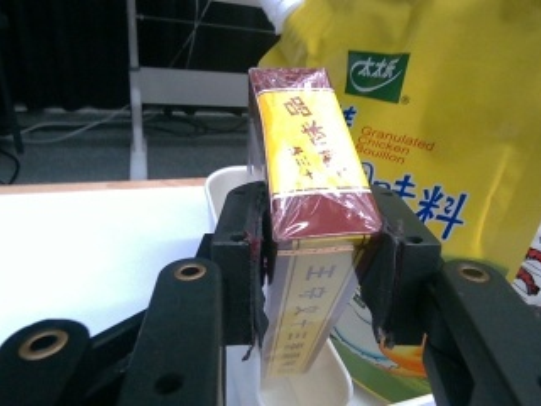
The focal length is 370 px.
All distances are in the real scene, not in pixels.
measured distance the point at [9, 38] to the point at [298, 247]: 2.02 m
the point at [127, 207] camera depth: 0.33 m
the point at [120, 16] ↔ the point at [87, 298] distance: 1.73 m
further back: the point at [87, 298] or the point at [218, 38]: the point at [218, 38]
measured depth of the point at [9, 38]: 1.59 m
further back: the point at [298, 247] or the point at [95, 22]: the point at [95, 22]
